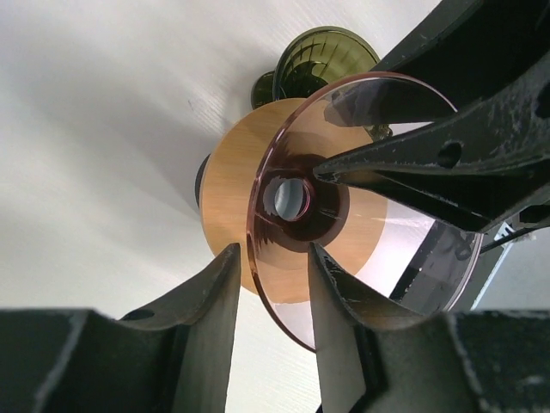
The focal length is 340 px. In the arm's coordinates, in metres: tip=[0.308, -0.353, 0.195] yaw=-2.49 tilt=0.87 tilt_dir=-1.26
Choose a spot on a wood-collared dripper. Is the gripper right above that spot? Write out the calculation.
Wood-collared dripper: at (225, 189)
Where the gripper would land: (206, 214)
Gap right in the image ≈ -0.013 m, after correcting for the viewing angle (in raw pixels, the point is right of the landing spot)
Gap up in the image ≈ 0.025 m
Image right, in the arm's axes = (cos(yaw), sin(yaw)) = (cos(-2.49), sin(-2.49)) = (-0.795, -0.606)
Image up, in the arm's axes = (-sin(yaw), cos(yaw)) = (0.606, -0.795)
Move = gap right × image right + gap up × image up = -0.013 × (-0.795, -0.606) + 0.025 × (0.606, -0.795) = (0.025, -0.012) m
Target = tip + move = (0.308, -0.353) + (0.025, -0.012) = (0.333, -0.365) m
Length of the move = √(0.025² + (-0.012)²) = 0.028 m
Lined up (within 0.02 m)? 0.028 ≥ 0.02, so no
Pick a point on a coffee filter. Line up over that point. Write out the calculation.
Coffee filter: at (378, 232)
Where the gripper would land: (206, 214)
Gap right in the image ≈ 0.082 m
Gap up in the image ≈ -0.003 m
Image right, in the arm's axes = (cos(yaw), sin(yaw)) = (cos(-2.49), sin(-2.49)) = (-0.795, -0.606)
Image up, in the arm's axes = (-sin(yaw), cos(yaw)) = (0.606, -0.795)
Move = gap right × image right + gap up × image up = 0.082 × (-0.795, -0.606) + (-0.003) × (0.606, -0.795) = (-0.067, -0.047) m
Target = tip + move = (0.308, -0.353) + (-0.067, -0.047) = (0.241, -0.400) m
Length of the move = √((-0.067)² + (-0.047)²) = 0.082 m
Lined up before moving (within 0.02 m)? 0.082 ≥ 0.02, so no
